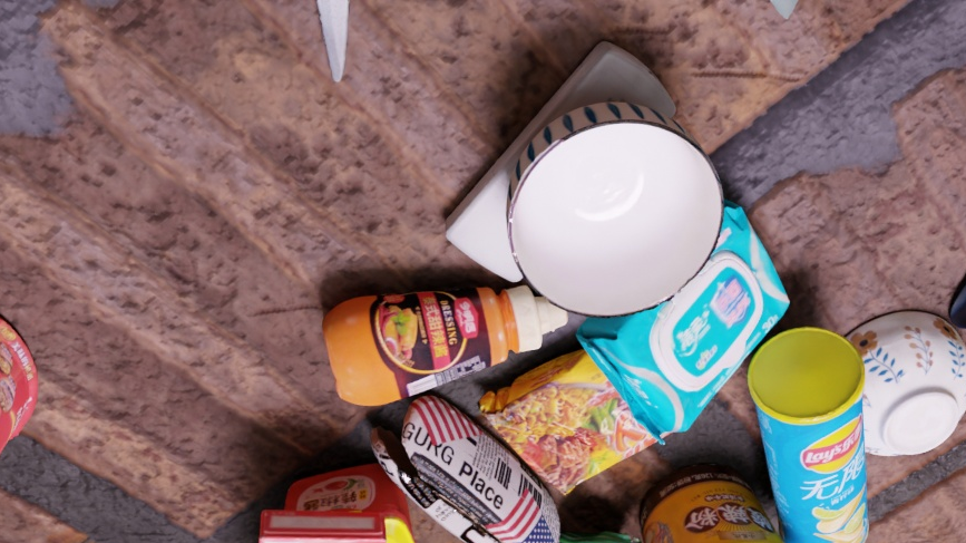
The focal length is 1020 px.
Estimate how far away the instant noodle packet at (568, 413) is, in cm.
69.9
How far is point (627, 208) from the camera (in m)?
0.528
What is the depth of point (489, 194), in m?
0.583
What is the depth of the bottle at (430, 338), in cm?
63.2
